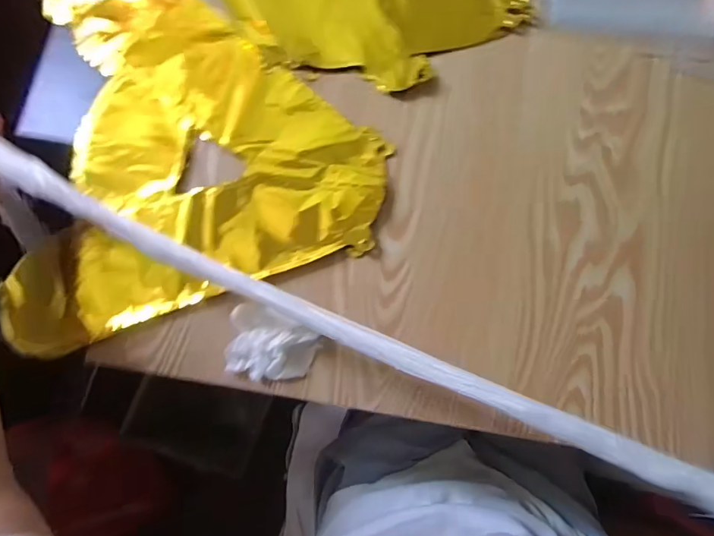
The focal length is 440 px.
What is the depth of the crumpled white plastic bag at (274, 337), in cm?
38.8
